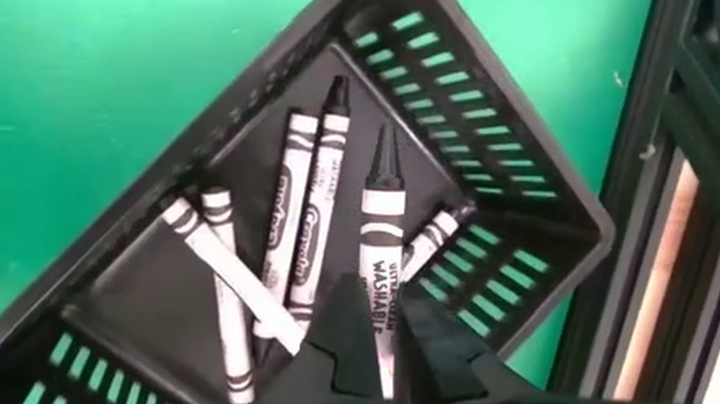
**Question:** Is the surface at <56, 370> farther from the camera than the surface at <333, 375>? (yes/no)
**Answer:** Yes

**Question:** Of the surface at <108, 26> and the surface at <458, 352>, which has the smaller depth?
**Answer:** The surface at <458, 352>

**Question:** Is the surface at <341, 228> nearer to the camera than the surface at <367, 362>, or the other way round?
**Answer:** The surface at <367, 362>

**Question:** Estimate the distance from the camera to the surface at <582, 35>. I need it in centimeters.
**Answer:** 20.3 centimetres

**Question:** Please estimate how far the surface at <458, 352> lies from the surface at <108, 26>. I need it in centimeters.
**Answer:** 13.8 centimetres

